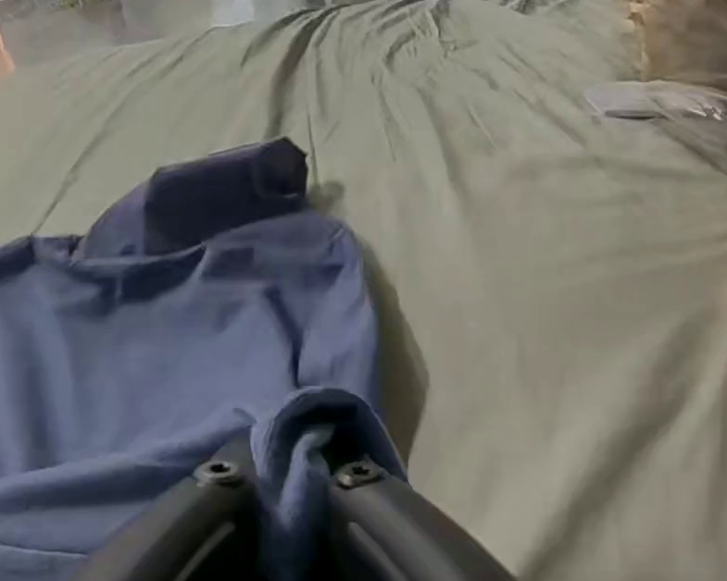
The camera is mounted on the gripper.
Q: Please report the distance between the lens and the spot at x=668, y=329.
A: 27.5 centimetres.
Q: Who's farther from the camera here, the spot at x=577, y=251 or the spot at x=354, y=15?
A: The spot at x=354, y=15.
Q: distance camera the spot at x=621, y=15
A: 67.0 centimetres.
